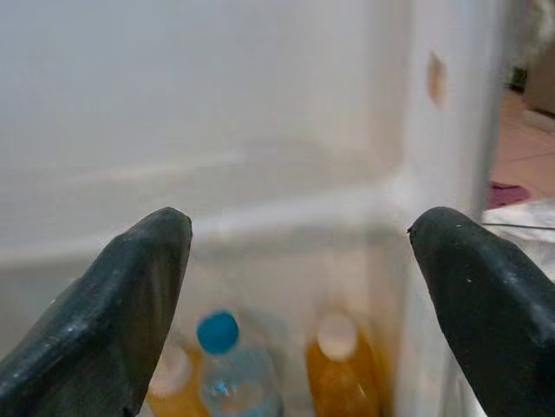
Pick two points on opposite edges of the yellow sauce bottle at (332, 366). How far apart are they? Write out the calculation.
Actual size ~ 5.2 cm
Edge pixels: (308, 369), (375, 363)
Size in the image = sqrt((375 - 308)**2 + (369 - 363)**2) = 67 px
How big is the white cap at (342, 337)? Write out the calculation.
Actual size ~ 3.0 cm
Edge pixels: (316, 337), (357, 337)
Size in the image = 357 - 316 = 41 px
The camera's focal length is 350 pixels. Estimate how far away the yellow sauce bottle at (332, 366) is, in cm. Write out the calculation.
Depth = focal length * actual size / size in the image = 350 * 5.2 / 67 = 27.2 cm
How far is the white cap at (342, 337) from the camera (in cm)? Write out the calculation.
Depth = focal length * actual size / size in the image = 350 * 3.0 / 41 = 25.6 cm
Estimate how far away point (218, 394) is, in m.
0.277
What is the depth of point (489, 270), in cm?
6.7
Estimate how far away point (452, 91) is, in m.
0.122
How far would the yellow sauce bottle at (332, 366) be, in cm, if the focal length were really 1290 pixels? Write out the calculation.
Depth = focal length * actual size / size in the image = 1290 * 5.2 / 67 = 100.1 cm
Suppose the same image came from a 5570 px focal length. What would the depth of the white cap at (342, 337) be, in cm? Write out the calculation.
Depth = focal length * actual size / size in the image = 5570 * 3.0 / 41 = 407.6 cm
